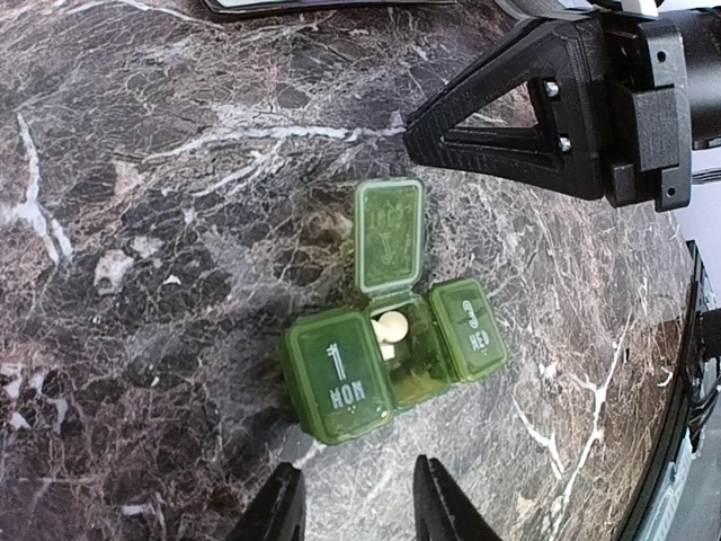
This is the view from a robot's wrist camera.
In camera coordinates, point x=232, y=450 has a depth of 0.119 metres.
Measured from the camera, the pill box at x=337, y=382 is 0.117 metres away.
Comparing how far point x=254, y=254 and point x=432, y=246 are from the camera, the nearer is point x=254, y=254.
